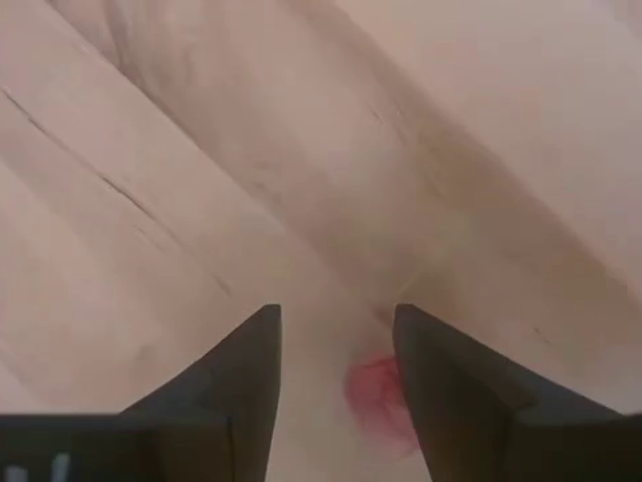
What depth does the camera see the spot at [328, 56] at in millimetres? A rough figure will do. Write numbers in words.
One hundred fourteen millimetres

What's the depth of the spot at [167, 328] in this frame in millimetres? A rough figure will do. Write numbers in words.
One hundred twenty-nine millimetres

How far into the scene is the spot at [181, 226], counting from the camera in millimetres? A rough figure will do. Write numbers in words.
One hundred twenty-five millimetres

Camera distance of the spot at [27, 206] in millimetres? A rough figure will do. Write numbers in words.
One hundred thirty-one millimetres

